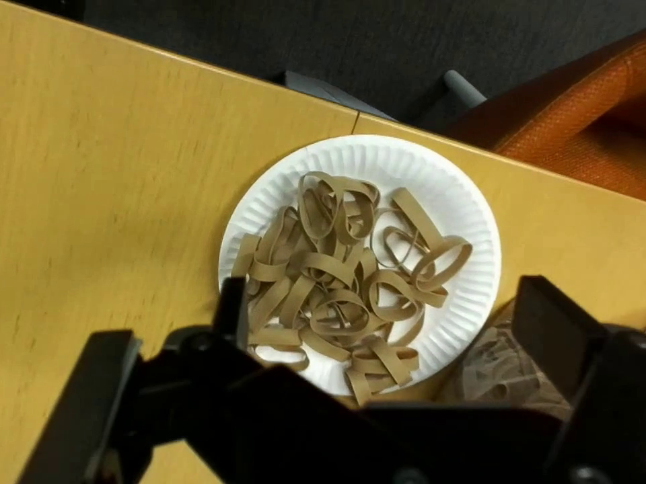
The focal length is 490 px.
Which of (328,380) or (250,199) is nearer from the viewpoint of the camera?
(250,199)

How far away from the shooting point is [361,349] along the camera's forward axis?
1.368ft

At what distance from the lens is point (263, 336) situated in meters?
0.396

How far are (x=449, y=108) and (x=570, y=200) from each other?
2.424 feet

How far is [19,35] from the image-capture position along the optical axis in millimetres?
336

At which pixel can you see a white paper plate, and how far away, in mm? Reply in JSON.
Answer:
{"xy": [480, 269], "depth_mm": 408}

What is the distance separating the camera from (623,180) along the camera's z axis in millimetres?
701

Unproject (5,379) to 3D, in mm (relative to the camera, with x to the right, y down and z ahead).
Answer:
(-283, 123, 426)

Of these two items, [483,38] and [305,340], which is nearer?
[305,340]

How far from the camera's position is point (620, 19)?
3.583ft

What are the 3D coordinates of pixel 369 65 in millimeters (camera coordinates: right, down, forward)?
(100, -386, 1087)

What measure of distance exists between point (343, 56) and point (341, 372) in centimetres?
82.4

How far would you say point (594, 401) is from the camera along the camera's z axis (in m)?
0.092

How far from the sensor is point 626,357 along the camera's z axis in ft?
0.374

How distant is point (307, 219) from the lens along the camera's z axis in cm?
36.8

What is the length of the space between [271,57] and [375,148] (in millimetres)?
790

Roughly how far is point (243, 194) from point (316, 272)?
8.4cm
